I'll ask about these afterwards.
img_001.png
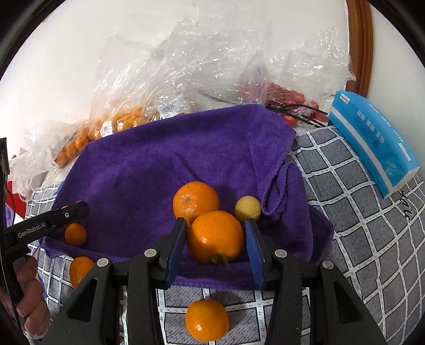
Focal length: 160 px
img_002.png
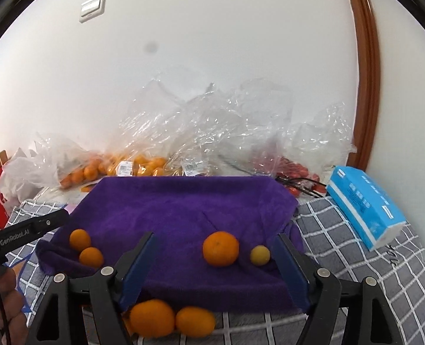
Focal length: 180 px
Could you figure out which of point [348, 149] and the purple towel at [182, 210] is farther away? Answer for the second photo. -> point [348, 149]
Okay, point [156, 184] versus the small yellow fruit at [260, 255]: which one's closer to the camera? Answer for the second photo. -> small yellow fruit at [260, 255]
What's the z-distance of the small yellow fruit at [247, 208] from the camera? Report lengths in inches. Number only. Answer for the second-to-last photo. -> 5.2
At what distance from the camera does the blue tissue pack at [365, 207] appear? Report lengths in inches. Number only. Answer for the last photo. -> 7.7
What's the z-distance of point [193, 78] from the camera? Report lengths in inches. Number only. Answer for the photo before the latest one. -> 8.3
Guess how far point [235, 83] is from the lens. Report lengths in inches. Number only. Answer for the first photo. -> 8.2
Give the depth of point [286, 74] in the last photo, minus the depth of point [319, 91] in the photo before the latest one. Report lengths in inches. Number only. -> 5.3
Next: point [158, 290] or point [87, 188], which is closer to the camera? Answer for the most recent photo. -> point [158, 290]
